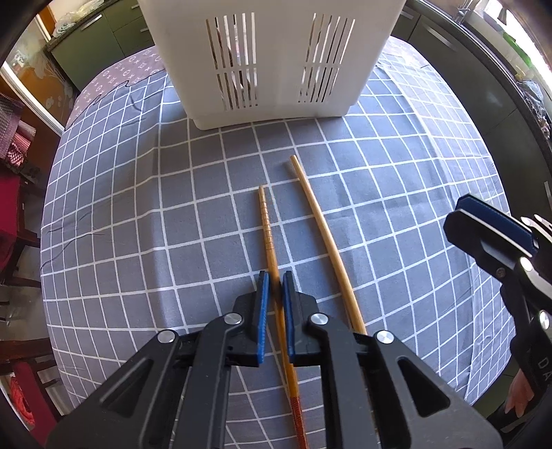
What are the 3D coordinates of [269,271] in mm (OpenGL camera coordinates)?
(-3, -28, -130)

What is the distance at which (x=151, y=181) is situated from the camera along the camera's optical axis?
0.143 m

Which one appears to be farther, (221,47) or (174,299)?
(174,299)

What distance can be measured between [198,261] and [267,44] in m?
0.139

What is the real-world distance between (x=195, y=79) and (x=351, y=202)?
0.133m

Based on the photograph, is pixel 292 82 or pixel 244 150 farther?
pixel 244 150

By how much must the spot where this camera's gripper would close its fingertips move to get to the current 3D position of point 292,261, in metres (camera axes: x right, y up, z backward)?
(0.012, 0.013, -0.003)

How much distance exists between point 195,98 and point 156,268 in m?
0.119

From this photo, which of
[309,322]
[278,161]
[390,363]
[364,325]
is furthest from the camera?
[278,161]

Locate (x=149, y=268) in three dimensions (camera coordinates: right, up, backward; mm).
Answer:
(-87, -30, -129)

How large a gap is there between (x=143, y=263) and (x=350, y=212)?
0.152 meters

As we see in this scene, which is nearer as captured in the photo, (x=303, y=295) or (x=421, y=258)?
(x=303, y=295)

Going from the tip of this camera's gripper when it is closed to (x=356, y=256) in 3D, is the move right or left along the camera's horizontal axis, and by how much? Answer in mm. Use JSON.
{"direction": "right", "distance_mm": 56}

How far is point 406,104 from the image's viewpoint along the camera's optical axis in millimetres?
172

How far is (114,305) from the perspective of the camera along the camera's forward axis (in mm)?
121

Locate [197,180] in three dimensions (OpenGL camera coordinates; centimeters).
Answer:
(-5.6, 3.3, -14.4)

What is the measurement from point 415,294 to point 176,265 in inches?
6.91

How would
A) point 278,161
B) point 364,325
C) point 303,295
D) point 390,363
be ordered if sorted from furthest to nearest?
1. point 278,161
2. point 364,325
3. point 303,295
4. point 390,363

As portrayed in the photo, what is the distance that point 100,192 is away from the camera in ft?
0.463

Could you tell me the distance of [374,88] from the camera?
17.6 cm

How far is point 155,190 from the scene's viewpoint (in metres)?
0.142

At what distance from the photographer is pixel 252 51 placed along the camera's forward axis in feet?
0.288

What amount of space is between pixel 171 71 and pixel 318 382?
0.718ft

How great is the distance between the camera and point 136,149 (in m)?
0.151

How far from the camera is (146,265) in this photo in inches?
5.09

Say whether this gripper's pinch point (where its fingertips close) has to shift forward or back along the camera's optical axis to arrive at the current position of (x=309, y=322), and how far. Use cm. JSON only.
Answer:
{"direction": "back", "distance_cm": 5.4}

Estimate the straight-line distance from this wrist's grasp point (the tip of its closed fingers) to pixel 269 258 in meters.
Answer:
0.015
